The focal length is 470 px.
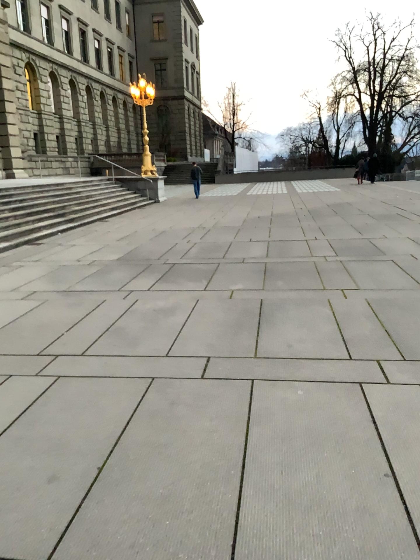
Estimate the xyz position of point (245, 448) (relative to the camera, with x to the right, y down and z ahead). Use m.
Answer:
(0.20, 0.96, 2.56)

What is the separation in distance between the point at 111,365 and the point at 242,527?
1999 mm

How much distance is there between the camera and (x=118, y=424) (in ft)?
9.43

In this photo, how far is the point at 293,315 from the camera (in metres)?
4.79

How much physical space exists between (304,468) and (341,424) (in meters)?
0.50

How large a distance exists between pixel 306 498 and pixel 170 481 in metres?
0.66

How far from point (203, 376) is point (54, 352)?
1.43m

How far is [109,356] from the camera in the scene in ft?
12.9

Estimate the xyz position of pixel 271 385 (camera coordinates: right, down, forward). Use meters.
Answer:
(0.44, 0.79, 3.30)

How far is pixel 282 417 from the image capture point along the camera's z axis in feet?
9.39

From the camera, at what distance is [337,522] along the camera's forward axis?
79.1 inches

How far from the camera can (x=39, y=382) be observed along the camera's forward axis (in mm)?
3494

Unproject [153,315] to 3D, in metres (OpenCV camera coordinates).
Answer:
(-0.60, 0.44, 4.98)

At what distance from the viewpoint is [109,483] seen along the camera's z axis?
2.33m

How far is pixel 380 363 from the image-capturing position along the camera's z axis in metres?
3.55

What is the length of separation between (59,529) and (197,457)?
761mm

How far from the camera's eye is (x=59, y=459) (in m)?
2.55
